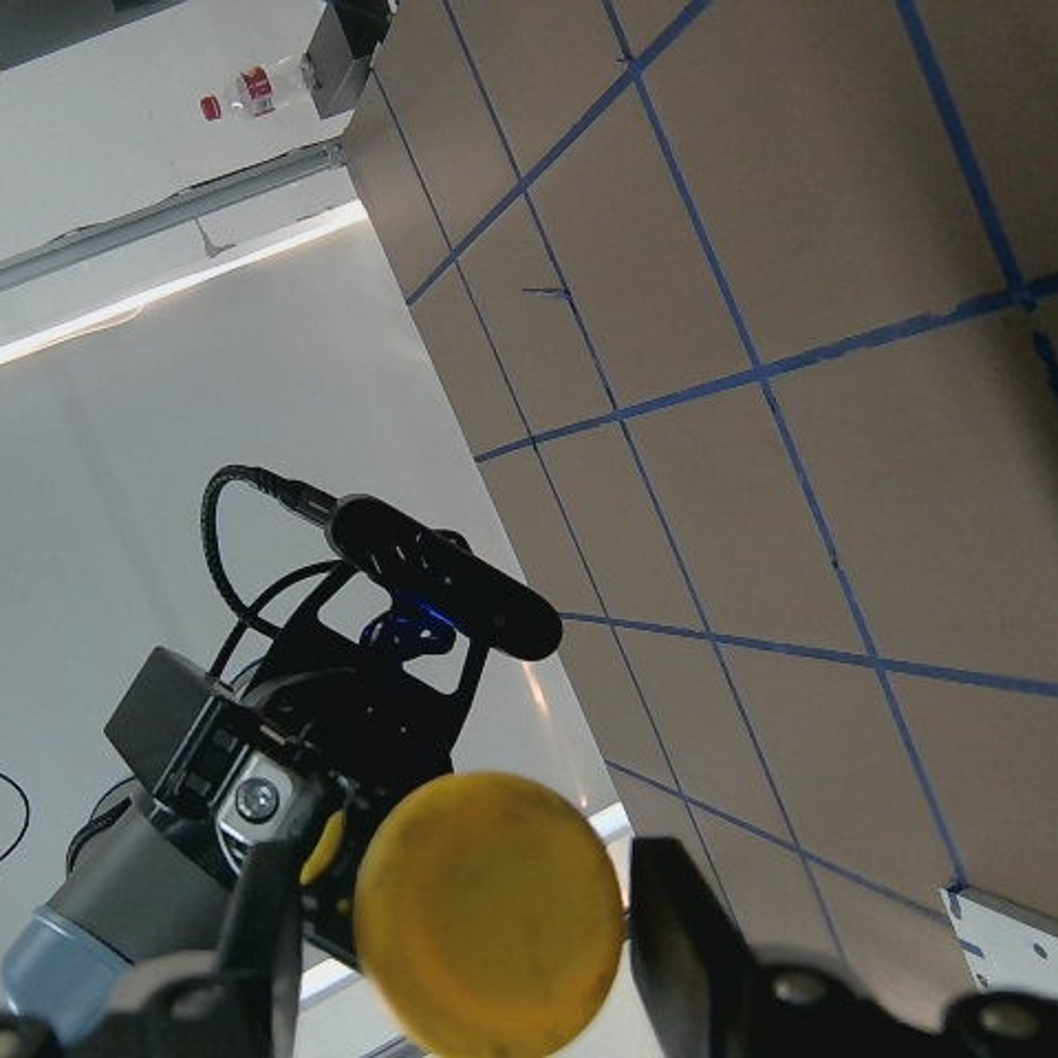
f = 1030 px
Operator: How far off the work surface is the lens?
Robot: approximately 449 mm
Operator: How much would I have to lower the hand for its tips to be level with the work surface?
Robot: approximately 430 mm
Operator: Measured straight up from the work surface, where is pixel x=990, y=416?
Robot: approximately 0 mm
